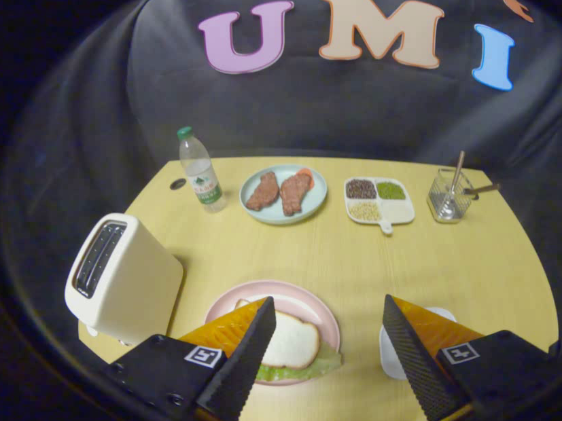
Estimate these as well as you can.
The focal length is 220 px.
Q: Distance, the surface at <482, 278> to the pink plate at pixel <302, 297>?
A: 36.4 cm.
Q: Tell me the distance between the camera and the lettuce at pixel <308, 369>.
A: 23.1 cm.
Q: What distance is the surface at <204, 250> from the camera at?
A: 45.8 cm.
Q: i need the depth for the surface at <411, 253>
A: 37.6 cm.
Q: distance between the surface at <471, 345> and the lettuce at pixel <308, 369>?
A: 26.7 cm.
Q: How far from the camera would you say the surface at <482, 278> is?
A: 28.8 cm.
